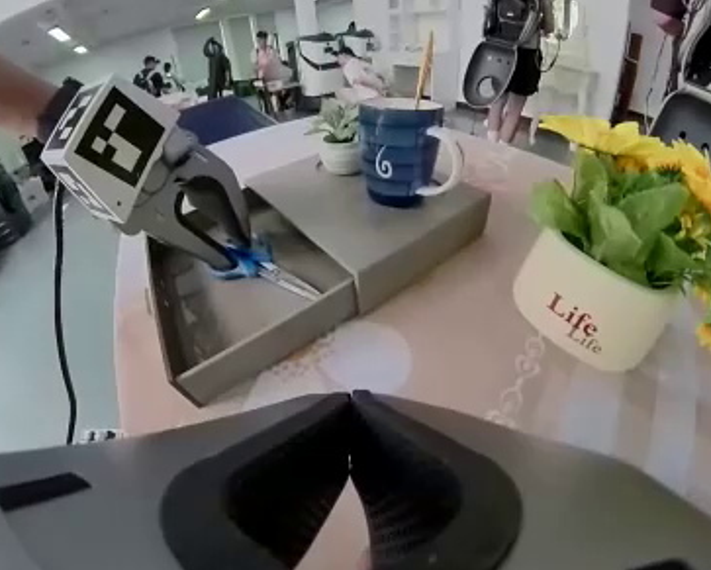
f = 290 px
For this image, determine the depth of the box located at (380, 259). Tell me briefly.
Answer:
Depth: 22.1 cm.
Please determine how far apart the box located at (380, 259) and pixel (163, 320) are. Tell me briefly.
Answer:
Around 18.1 cm.
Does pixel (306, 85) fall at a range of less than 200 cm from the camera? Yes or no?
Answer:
No
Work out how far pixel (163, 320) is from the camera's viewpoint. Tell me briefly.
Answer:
That's 21.6 cm.
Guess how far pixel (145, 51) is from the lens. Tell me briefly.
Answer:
Roughly 403.9 cm from the viewpoint.
